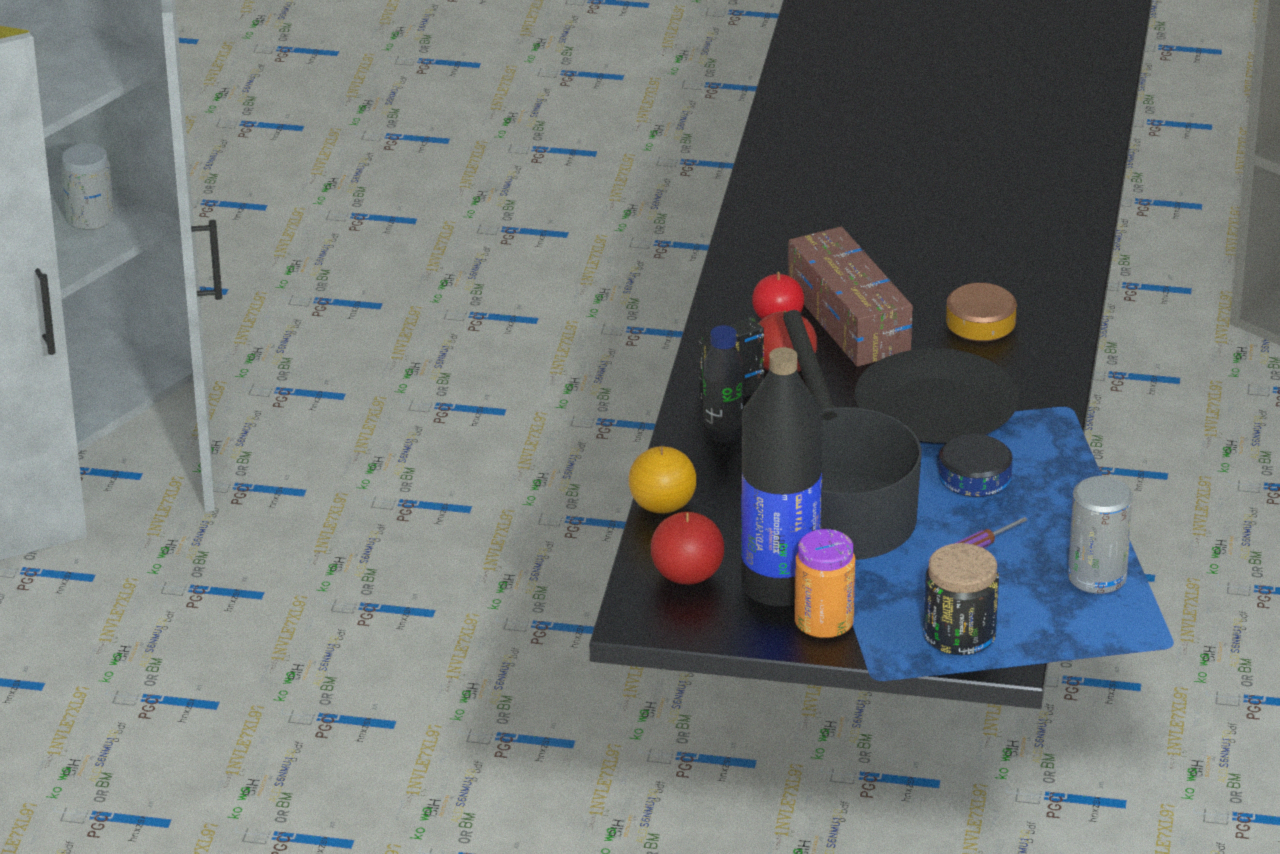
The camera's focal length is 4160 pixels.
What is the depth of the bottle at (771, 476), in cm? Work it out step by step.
True span ≈ 8.6 cm
Endpoints: (742, 476), (820, 476)
Apparent span = 820 − 742 = 78 px
Distance = focal length × true span / apparent span = 4160 × 8.6 / 78 = 458.7 cm
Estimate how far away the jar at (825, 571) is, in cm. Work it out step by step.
True span ≈ 12.1 cm
Endpoints: (825, 529), (825, 637)
Apparent span = 637 − 529 = 108 px
Distance = focal length × true span / apparent span = 4160 × 12.1 / 108 = 466.1 cm
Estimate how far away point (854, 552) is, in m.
4.722
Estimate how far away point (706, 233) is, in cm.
659.7
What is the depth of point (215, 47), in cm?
708.3
